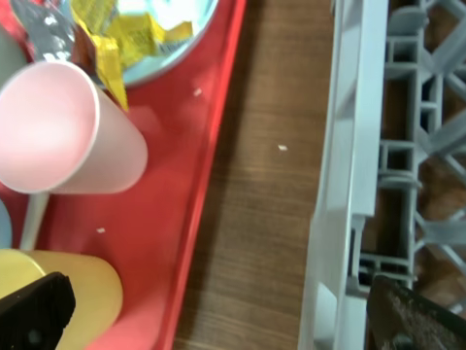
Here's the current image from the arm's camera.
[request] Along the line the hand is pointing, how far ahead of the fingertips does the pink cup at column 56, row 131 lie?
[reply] 125 mm.
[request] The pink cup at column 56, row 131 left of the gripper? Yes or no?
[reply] Yes.
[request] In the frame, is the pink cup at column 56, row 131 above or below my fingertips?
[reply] Above.
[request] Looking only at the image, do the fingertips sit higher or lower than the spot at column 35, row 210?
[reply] Lower.
